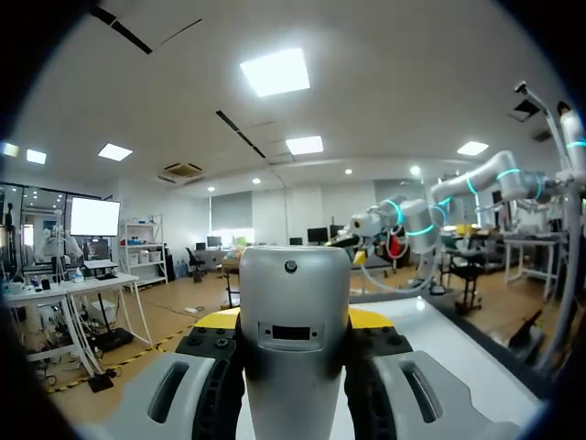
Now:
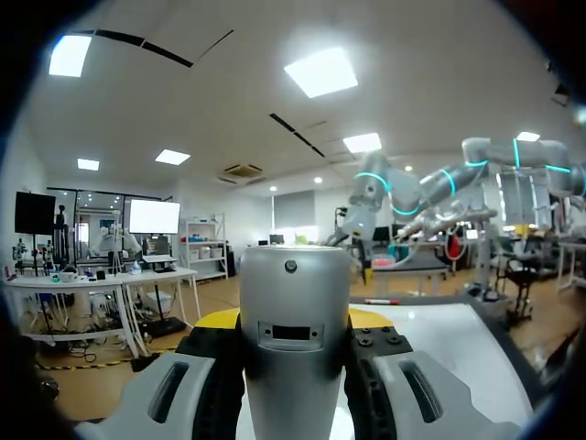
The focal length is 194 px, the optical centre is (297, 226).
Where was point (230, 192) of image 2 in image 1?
[169, 192]
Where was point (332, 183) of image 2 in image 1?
[270, 185]
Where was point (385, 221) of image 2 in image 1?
[322, 222]
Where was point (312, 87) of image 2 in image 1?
[264, 86]
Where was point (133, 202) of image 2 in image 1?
[74, 200]
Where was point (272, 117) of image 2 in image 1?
[218, 115]
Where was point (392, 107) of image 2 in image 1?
[339, 112]
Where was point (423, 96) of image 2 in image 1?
[373, 103]
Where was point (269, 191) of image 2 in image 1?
[207, 191]
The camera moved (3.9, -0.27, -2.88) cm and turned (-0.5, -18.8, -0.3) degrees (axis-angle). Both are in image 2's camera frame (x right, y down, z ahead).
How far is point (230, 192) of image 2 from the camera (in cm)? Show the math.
Same point in image 1: (169, 192)
Lens distortion: too large to triangulate
Estimated depth ≈ 527.9 cm
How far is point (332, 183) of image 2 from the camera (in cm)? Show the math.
Same point in image 1: (270, 185)
Lens distortion: small
With the camera's turn undone = (270, 185) rotated by (0.5, 18.8, 0.3) degrees = (335, 183)
Disparity in x = 335 - 332 = 3 px, too small to triangulate
Estimated depth ≈ 513.6 cm
